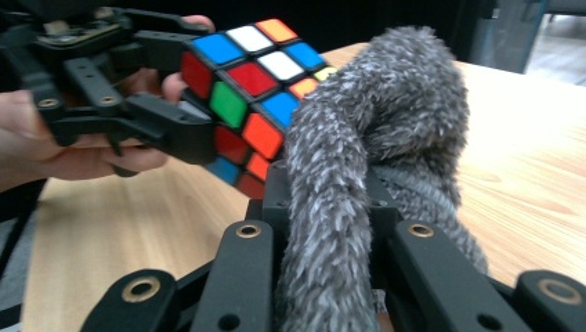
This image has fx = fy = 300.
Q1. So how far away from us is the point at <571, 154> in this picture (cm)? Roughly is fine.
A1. Roughly 27 cm from the viewpoint.

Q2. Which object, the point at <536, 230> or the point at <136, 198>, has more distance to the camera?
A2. the point at <136, 198>

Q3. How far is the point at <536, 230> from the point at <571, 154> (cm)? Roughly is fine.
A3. Roughly 12 cm in a straight line.

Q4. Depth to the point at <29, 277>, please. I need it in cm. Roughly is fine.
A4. Looks like 22 cm.

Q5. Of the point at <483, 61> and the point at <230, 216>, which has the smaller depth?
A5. It's the point at <230, 216>.

